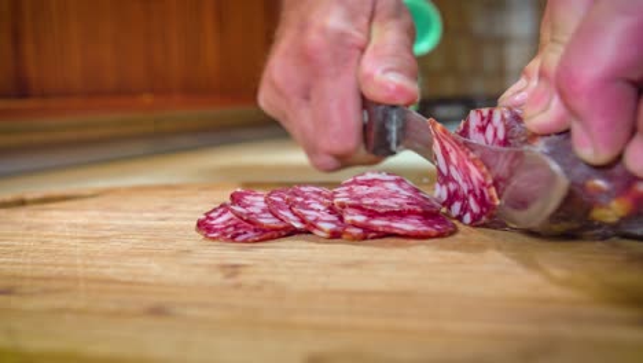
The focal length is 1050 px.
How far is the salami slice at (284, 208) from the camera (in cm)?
52.2
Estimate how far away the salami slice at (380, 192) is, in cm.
52.8
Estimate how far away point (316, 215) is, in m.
0.52
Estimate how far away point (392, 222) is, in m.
0.50
